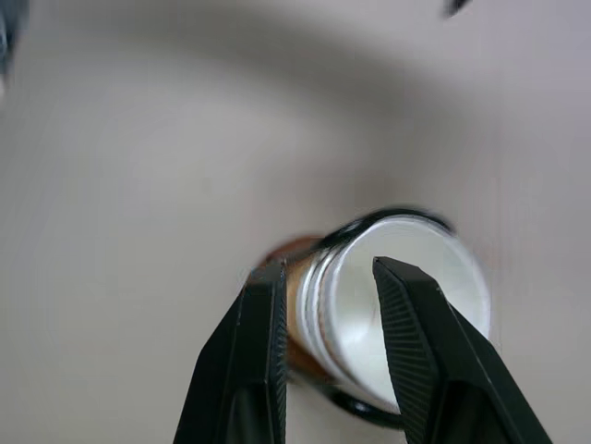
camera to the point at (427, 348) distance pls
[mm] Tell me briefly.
65mm.
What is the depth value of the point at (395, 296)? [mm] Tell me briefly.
Close to 81mm.
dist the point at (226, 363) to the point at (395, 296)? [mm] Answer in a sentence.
They're about 40mm apart.
